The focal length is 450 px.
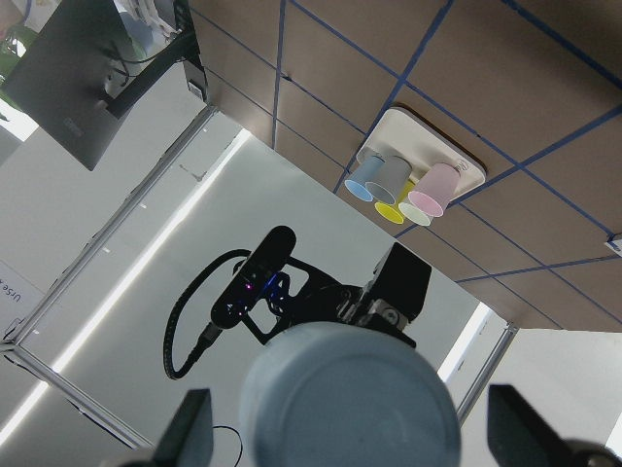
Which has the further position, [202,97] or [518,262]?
[202,97]

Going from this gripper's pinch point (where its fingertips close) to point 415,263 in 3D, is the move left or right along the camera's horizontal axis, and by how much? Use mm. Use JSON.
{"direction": "right", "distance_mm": 49}

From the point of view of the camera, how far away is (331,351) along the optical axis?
130 mm

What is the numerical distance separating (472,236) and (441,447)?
1010 millimetres

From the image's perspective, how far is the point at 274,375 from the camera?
0.134 metres

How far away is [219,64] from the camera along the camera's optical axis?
3.747 feet

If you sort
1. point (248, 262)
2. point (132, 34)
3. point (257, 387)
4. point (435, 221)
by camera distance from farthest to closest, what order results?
point (132, 34) > point (435, 221) > point (248, 262) > point (257, 387)

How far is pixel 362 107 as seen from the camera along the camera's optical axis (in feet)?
2.910

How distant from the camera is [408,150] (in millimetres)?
910

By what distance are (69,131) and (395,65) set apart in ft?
2.780

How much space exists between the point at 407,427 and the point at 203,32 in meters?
1.090

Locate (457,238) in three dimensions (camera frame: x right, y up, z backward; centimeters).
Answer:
(36.3, -1.3, -114.0)

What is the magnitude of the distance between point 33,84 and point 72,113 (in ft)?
0.561

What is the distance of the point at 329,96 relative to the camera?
3.060 ft

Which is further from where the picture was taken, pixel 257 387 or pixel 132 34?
pixel 132 34

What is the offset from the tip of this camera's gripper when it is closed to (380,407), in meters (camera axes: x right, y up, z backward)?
(0.007, 0.010, 0.037)

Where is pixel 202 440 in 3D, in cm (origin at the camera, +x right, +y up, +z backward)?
(-3.3, -6.1, -13.3)

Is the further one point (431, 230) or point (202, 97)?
point (202, 97)

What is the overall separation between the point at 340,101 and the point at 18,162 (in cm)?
232.2

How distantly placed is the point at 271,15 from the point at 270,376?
806 mm

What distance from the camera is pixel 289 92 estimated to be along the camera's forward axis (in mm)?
1033

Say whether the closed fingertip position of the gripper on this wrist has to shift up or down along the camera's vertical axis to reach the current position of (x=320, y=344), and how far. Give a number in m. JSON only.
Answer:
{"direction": "up", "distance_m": 0.025}

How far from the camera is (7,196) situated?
8.119 ft

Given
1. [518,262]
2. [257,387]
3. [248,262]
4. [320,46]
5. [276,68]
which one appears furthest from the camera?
[518,262]

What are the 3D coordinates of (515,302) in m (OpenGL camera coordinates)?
(0.564, -0.191, -1.259)

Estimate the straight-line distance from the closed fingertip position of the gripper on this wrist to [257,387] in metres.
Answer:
0.034

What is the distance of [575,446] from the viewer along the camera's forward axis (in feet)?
0.355
